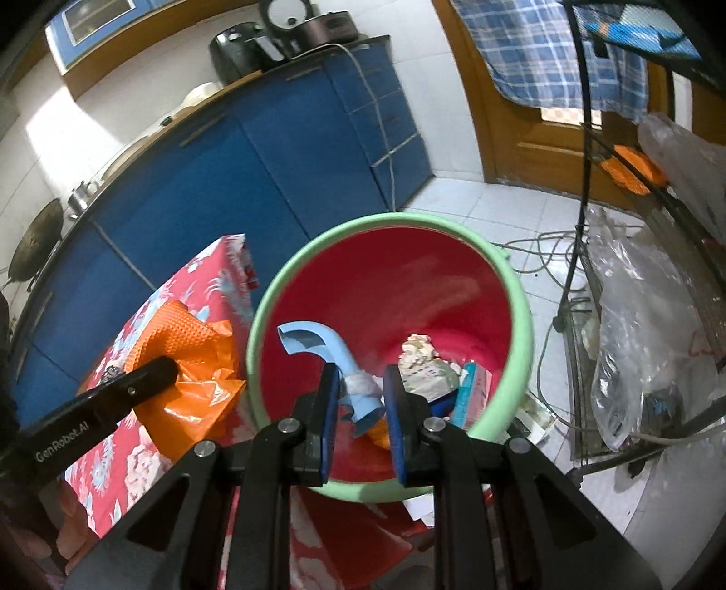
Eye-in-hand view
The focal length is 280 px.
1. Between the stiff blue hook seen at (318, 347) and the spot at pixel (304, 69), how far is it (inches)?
36.9 inches.
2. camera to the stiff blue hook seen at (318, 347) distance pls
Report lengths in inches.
5.9 inches.
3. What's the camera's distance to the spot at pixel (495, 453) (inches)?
2.7 inches.
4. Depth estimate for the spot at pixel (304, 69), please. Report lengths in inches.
25.8 inches.
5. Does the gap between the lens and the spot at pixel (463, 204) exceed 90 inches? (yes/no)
No.
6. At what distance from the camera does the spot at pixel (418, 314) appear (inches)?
15.0 inches.
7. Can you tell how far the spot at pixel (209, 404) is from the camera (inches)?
5.2 inches.
